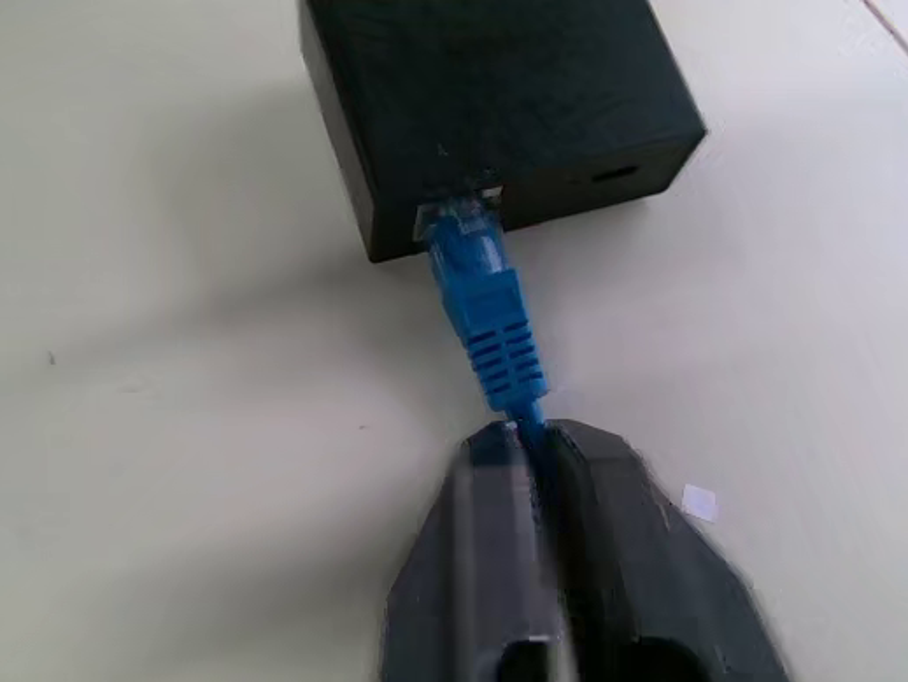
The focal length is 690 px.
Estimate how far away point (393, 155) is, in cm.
9.5
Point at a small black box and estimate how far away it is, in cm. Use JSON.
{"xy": [489, 99], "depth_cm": 9.8}
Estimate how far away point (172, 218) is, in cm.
11.3
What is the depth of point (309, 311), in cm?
11.1
